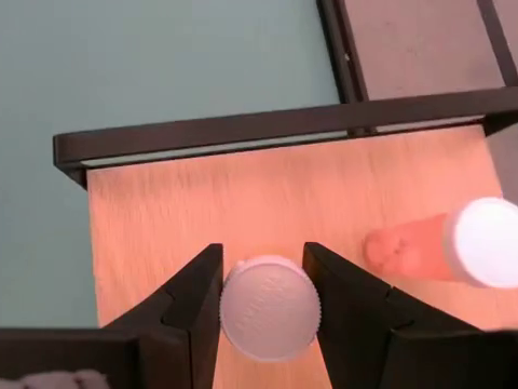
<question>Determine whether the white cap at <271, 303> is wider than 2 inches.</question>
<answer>no</answer>
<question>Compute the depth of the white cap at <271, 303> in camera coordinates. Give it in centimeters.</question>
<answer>Roughly 8.4 centimeters.</answer>
